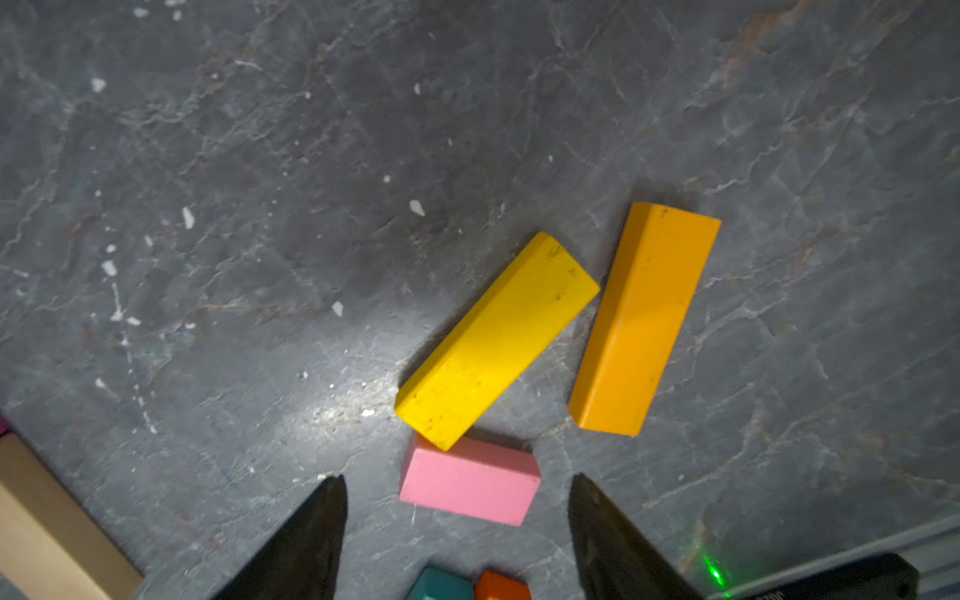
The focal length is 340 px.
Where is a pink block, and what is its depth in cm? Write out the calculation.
Pixel: (481, 480)
Edges: (405, 463), (535, 491)
Size in pixels = √((535 − 405)² + (491 − 463)²) = 133 px
Physical size ≈ 6.2 cm
Depth = focal length × physical size ÷ size in pixels = 340 × 6.2 ÷ 133 = 15.8 cm
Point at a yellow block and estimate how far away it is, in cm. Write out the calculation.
Pixel: (545, 288)
Edges: (412, 427), (572, 258)
Size in pixels = √((572 − 412)² + (427 − 258)²) = 233 px
Physical size ≈ 9.1 cm
Depth = focal length × physical size ÷ size in pixels = 340 × 9.1 ÷ 233 = 13.3 cm
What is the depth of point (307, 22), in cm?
11.3
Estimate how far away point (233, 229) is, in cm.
12.9
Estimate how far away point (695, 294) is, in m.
0.153
